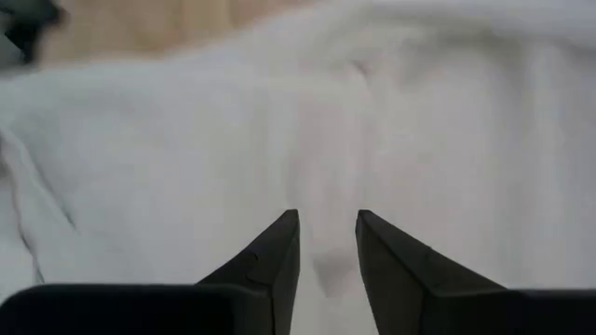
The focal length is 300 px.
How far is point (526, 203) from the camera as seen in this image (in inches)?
7.59

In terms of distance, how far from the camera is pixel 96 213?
21.8cm

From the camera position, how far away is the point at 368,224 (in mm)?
90

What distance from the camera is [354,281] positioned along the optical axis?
0.594 feet

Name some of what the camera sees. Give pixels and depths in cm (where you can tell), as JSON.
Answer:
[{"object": "white shirt", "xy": [326, 256], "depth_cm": 18.8}, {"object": "cloth", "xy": [187, 140]}]

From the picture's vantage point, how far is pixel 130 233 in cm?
21.0

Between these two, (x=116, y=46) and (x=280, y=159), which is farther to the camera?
(x=116, y=46)

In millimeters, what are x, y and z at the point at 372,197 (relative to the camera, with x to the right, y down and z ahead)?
(49, 19, 199)

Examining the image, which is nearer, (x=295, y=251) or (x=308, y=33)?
(x=295, y=251)

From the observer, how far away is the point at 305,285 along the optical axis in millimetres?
184

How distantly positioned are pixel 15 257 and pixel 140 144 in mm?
112

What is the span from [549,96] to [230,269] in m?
0.271

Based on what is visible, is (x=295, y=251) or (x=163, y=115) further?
(x=163, y=115)

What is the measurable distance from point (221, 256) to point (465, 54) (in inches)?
9.60

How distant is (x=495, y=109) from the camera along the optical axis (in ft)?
0.728

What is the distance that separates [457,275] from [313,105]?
18.6 centimetres

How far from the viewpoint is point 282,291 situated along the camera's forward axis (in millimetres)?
66

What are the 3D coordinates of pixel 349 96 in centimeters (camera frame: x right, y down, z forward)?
(3.9, -5.6, 23.2)
